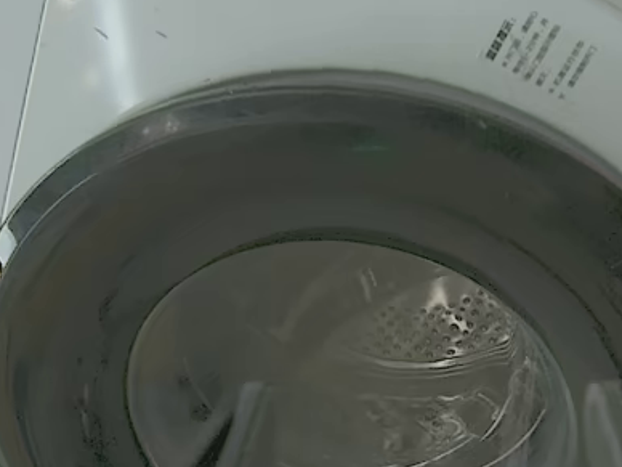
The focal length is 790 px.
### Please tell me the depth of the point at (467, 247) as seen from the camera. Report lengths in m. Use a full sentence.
Seen from the camera, the point at (467, 247) lies at a depth of 0.415 meters.

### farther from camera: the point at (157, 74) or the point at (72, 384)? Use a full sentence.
Of the point at (157, 74) and the point at (72, 384), the one with the larger depth is the point at (72, 384).

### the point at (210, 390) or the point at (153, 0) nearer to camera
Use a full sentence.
Measured from the camera, the closer of the point at (210, 390) and the point at (153, 0) is the point at (153, 0).

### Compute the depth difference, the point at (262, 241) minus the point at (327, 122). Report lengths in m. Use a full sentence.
Seen from the camera, the point at (262, 241) lies further off than the point at (327, 122) by about 0.070 meters.

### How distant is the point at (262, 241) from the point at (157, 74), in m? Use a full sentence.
The vector from the point at (157, 74) to the point at (262, 241) has a length of 0.099 meters.

